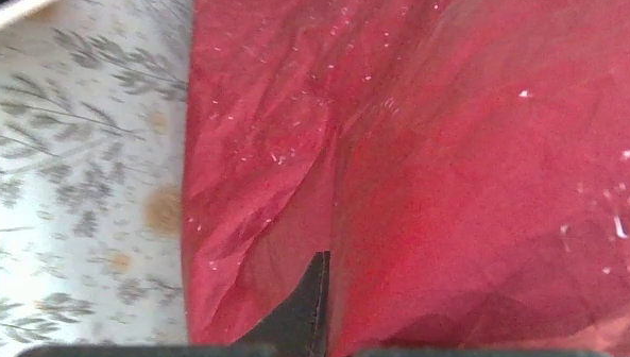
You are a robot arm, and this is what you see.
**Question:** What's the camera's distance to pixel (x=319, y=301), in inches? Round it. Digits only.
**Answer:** 4

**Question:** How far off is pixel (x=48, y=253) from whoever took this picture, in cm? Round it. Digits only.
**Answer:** 29

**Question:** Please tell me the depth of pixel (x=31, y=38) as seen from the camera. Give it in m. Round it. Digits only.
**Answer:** 0.30

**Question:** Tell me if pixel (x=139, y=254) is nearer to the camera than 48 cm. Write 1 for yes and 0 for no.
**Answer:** 1

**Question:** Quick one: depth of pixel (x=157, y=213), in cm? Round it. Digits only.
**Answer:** 35

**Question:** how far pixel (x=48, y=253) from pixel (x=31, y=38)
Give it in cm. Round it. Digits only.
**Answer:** 13

